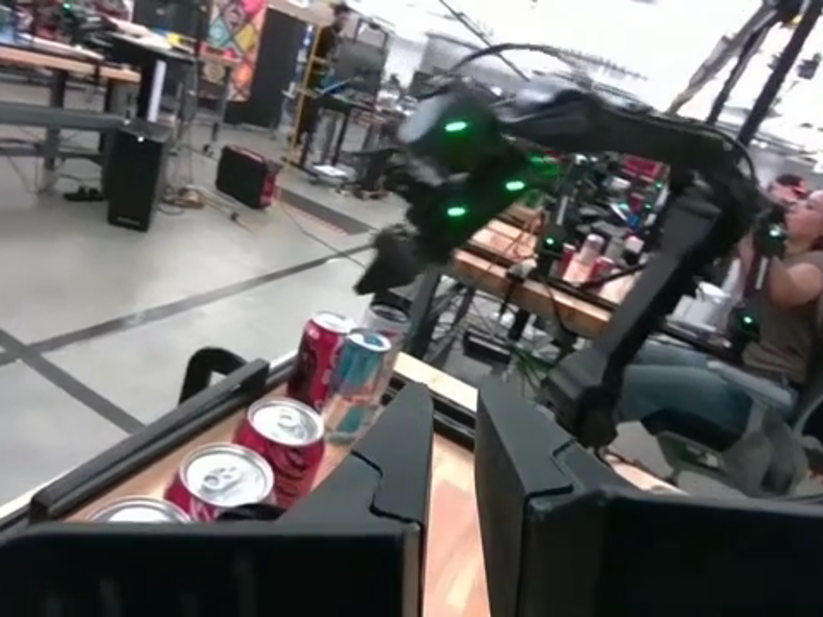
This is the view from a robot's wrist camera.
### How must the silver can at (x=136, y=508) translate in the camera frame (left/right, up/down, forward/back) to arrive where the red can at (x=328, y=328) is? Answer in centimetres.
6.3 to the right, then 8.3 up, then 38.1 forward

### Estimate the width of the tall can at (x=350, y=410): is it below 3 cm?
no

### If someone dragged the silver can at (x=136, y=508) to the tall can at (x=350, y=410), would that drag bring the object closer to the camera or farther from it?
farther

### in the image, relative to the tall can at (x=350, y=410), is the silver can at (x=136, y=508) left or right?
left

